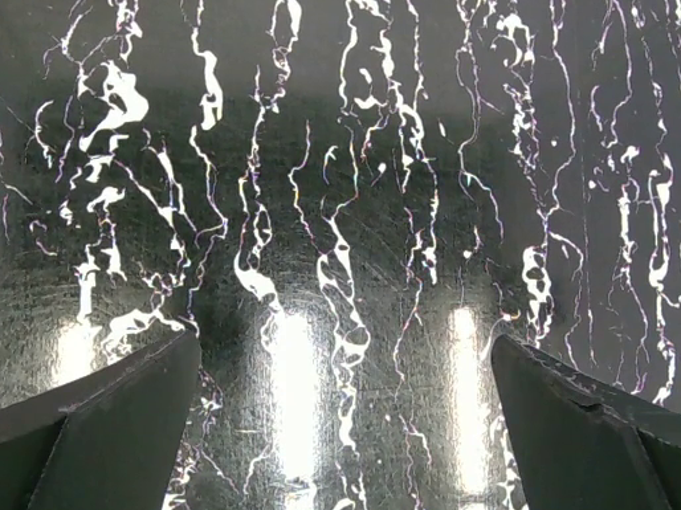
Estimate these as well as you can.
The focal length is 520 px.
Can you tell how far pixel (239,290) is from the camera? About 13.1 inches.
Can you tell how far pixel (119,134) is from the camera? About 12.7 inches.
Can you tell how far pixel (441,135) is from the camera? About 15.3 inches.
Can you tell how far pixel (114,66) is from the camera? About 12.8 inches.
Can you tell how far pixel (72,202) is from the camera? About 12.1 inches.
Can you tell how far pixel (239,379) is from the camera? About 12.8 inches.
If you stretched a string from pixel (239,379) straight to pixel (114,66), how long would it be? About 8.2 inches.
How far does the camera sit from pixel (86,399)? About 3.6 inches.
